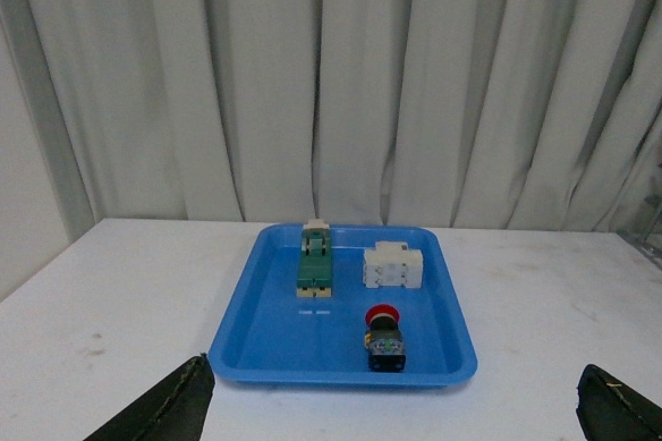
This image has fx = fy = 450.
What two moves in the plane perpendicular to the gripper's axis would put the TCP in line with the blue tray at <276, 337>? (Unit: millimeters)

Left: 90 mm, down: 260 mm.

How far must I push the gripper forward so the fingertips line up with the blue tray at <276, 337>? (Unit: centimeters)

32.9 cm.

